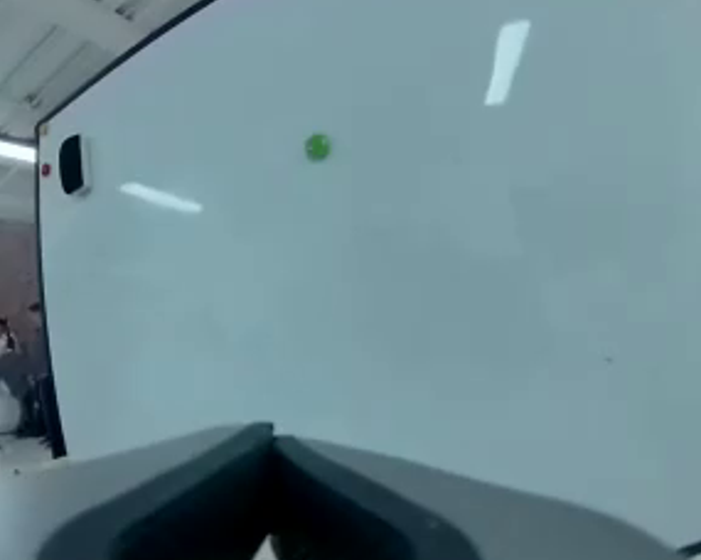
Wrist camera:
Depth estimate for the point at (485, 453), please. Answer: Approx. 39cm
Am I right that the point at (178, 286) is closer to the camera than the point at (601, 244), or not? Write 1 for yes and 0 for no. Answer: 0
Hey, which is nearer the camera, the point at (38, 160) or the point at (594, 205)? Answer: The point at (594, 205)
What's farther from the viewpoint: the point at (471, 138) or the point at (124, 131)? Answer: The point at (124, 131)
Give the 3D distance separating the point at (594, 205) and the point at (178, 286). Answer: Approx. 52cm
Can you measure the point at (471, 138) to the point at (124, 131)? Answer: Approx. 54cm
